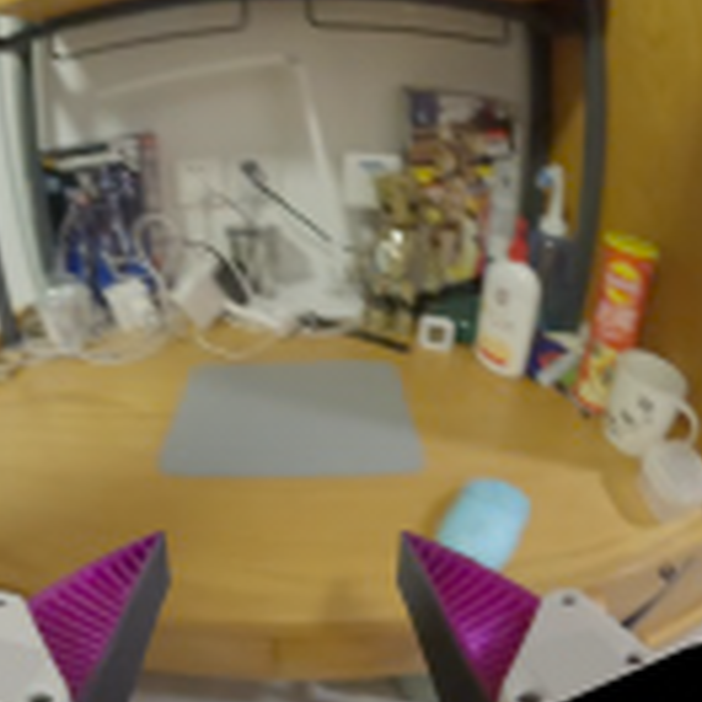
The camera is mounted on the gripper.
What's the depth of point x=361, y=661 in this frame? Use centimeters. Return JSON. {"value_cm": 35.1}
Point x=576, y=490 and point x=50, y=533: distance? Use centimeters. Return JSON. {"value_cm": 50.0}
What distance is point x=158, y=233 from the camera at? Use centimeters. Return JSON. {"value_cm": 73.6}
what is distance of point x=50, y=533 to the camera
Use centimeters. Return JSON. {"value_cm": 33.1}
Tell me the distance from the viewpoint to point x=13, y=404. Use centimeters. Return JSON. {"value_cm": 49.3}
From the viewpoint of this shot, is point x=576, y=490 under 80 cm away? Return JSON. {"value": true}
